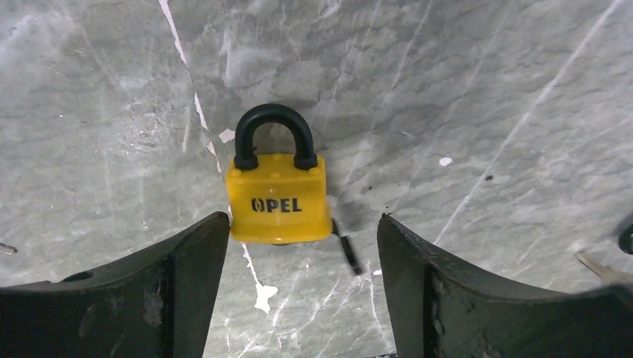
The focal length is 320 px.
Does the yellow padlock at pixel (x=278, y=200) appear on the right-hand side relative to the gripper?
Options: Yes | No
No
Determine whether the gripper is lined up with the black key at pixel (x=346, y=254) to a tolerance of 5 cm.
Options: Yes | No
No
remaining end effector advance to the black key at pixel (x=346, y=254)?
1.5 cm.
